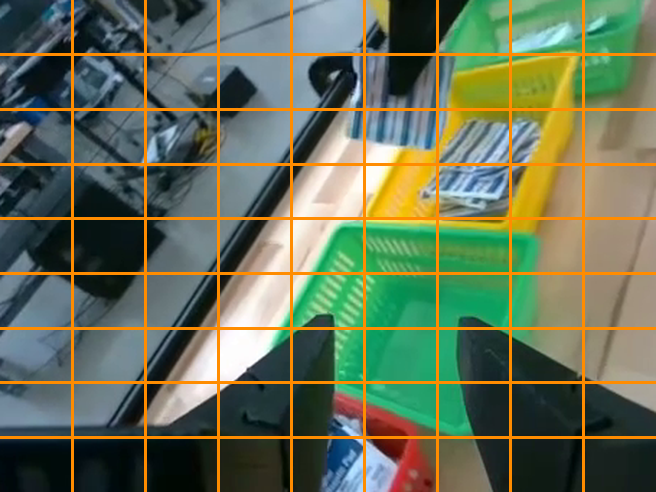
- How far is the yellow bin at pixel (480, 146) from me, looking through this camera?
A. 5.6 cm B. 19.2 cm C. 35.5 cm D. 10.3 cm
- C. 35.5 cm
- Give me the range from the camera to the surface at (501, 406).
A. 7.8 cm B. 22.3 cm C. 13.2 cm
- A. 7.8 cm
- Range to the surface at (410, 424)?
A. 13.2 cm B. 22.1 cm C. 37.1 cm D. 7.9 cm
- B. 22.1 cm
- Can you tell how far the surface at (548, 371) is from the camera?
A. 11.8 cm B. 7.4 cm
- B. 7.4 cm
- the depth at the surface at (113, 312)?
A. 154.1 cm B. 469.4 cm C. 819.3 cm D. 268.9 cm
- D. 268.9 cm
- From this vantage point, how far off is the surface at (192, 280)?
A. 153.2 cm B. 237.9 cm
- B. 237.9 cm
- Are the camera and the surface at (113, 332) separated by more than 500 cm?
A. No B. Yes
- A. No
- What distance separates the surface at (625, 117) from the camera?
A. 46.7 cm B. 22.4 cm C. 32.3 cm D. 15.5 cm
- C. 32.3 cm
